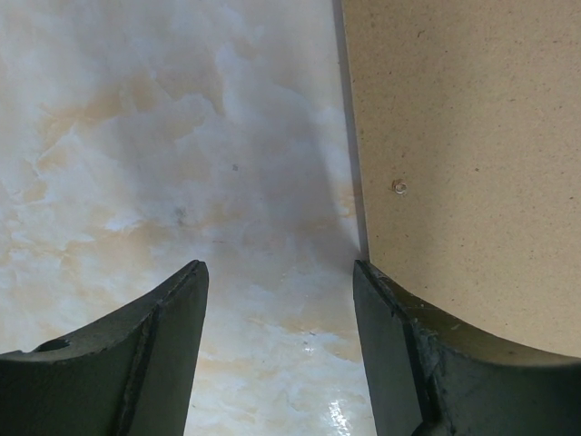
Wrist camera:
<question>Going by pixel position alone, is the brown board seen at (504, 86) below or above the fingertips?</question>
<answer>above</answer>
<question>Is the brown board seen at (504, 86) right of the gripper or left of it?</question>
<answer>right</answer>
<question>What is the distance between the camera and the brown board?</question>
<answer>around 4.5 inches</answer>
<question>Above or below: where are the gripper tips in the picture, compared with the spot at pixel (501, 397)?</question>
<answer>above</answer>
